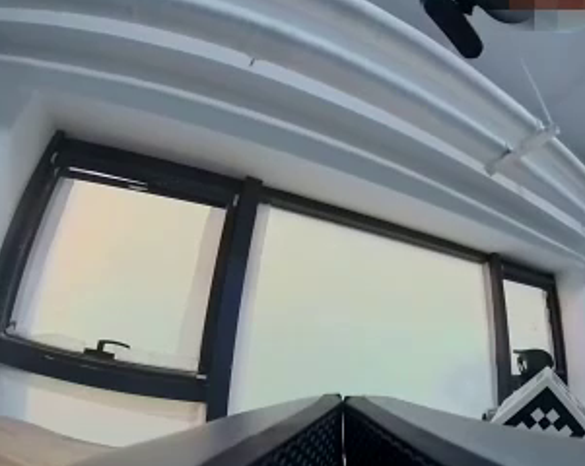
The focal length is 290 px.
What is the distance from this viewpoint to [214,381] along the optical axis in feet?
3.22

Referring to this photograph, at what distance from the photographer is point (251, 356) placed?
3.739 ft

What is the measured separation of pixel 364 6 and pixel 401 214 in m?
0.97

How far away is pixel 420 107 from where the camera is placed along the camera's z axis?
1.04 m

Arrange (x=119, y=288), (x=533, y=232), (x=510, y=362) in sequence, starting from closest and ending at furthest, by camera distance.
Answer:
1. (x=119, y=288)
2. (x=510, y=362)
3. (x=533, y=232)

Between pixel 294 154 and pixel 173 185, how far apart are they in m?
0.53

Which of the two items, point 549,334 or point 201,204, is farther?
point 549,334

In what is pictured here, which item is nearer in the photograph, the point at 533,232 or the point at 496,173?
the point at 496,173

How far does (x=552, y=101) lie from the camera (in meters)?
1.93

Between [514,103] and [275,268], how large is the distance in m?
1.24

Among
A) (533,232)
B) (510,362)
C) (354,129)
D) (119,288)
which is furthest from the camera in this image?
(533,232)

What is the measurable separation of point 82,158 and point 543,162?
2155 millimetres

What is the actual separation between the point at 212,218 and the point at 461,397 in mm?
1597

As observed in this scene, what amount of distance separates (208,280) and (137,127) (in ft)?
2.20

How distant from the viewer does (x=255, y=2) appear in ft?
2.85

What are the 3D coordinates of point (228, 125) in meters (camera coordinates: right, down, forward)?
(-0.250, -0.410, 1.109)

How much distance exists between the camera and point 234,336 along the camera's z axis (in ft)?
3.49

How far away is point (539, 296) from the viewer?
179.9 cm

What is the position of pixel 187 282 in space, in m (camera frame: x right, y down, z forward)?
(-0.426, 0.196, 1.178)

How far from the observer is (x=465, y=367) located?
1395 mm

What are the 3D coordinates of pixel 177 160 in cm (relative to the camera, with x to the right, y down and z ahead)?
(-50.6, -31.9, 127.7)

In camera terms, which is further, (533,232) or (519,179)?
(533,232)

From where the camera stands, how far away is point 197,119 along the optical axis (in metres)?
1.08
